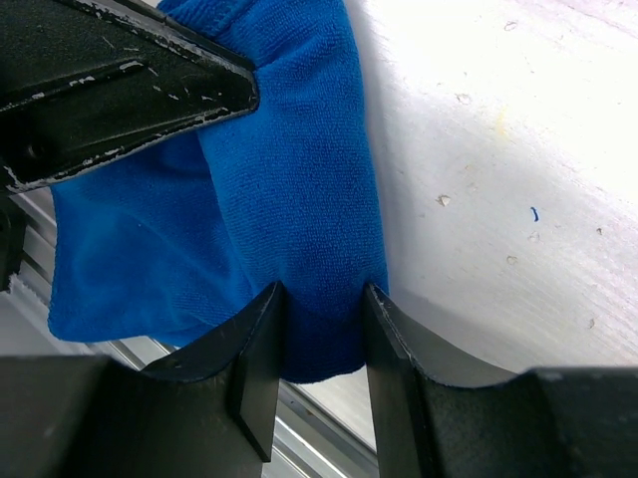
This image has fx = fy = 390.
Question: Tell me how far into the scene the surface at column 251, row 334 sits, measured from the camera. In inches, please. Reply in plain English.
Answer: Estimated at 3.7 in.

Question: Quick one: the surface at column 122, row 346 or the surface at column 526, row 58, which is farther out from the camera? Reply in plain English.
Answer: The surface at column 122, row 346 is deeper.

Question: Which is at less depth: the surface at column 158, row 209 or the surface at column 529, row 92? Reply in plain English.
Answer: The nearer one is the surface at column 529, row 92.

